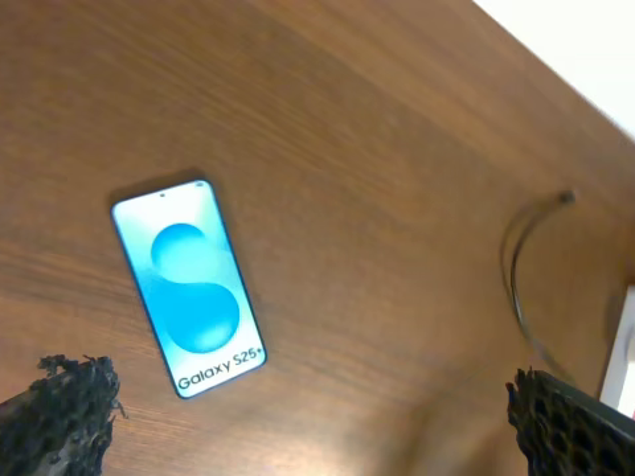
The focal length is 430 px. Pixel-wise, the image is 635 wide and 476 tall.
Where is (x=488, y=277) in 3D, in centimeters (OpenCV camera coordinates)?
(18.9, 4.3, 47.0)

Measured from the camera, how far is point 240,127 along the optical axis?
0.354 metres

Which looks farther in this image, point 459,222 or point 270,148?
point 459,222

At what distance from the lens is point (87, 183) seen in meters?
0.307

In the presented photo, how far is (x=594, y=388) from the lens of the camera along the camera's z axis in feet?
1.801

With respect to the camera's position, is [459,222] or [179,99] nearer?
[179,99]

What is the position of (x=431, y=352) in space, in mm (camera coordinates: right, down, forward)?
(117, 117, 437)

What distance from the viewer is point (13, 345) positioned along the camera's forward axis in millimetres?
289

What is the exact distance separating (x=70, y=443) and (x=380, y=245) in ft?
1.132

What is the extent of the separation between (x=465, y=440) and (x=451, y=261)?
7.66 inches

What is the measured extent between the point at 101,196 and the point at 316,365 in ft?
0.734

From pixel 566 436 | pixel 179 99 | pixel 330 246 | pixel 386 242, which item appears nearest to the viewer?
pixel 566 436

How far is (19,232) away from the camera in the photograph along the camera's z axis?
290 millimetres

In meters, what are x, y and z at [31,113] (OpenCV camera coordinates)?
(-0.195, -0.085, 0.293)

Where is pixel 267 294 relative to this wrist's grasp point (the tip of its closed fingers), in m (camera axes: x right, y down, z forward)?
(-0.042, 0.013, 0.269)

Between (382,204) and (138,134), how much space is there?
0.221 m

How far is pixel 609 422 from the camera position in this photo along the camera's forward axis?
0.233 feet

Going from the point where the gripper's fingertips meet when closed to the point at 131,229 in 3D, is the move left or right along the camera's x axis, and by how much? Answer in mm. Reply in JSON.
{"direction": "left", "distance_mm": 135}

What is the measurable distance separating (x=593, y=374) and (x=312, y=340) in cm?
40.8

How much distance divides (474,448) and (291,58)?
44.0cm

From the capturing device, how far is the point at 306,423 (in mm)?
378

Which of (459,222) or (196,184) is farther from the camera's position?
(459,222)

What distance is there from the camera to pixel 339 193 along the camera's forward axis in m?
0.392

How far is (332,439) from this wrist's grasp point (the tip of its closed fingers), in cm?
33.0

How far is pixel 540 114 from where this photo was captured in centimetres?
50.4

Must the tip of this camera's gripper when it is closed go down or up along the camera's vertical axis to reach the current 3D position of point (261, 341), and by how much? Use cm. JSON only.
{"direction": "down", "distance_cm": 5.1}

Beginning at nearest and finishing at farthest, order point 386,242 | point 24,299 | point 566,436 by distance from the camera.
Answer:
point 566,436, point 24,299, point 386,242
